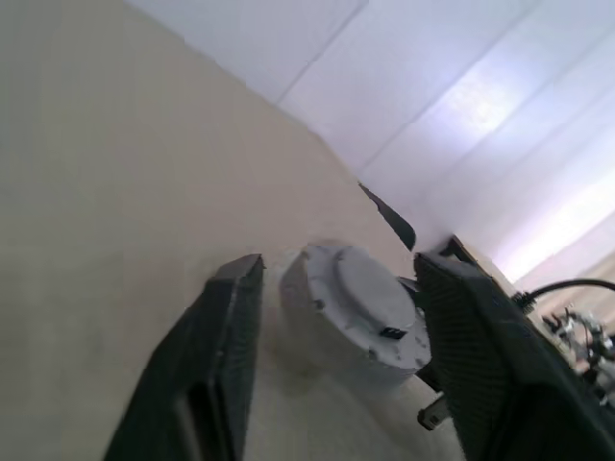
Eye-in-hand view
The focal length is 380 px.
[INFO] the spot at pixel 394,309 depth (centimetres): 18.4
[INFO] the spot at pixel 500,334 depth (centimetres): 6.6
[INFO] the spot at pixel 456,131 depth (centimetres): 96.0
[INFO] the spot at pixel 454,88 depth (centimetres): 88.1
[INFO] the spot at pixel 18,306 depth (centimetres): 13.7
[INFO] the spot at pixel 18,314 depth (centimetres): 13.4
